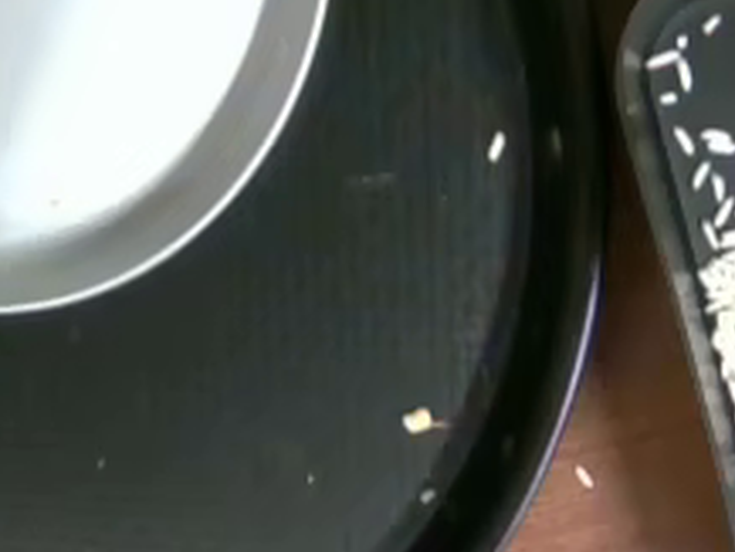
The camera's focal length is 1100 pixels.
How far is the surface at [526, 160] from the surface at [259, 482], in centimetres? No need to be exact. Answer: Approx. 11 centimetres.
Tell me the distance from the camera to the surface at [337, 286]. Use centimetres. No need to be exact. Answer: Approx. 28 centimetres.
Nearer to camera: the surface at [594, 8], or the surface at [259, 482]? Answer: The surface at [594, 8].
